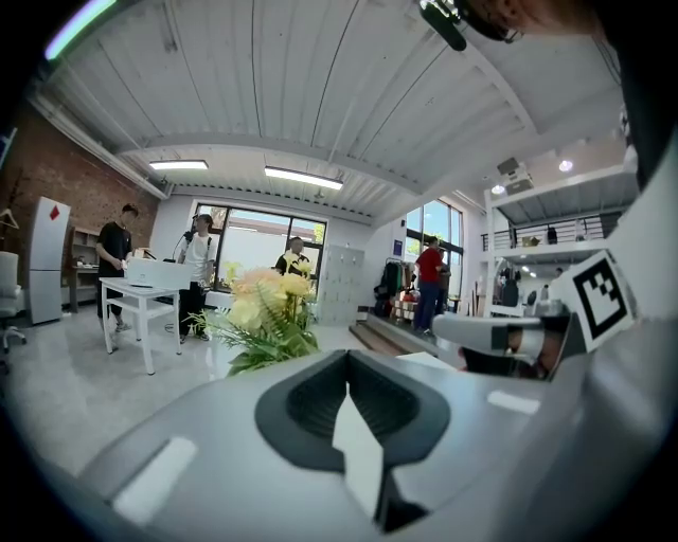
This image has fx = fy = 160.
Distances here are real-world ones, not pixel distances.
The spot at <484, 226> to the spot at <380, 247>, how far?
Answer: 5.54 m
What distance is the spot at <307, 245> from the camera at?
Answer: 3.97 m
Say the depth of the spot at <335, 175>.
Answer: 2.54 m
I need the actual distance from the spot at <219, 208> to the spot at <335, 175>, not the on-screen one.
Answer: 3.09 m
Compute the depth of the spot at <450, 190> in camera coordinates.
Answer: 2.04 m
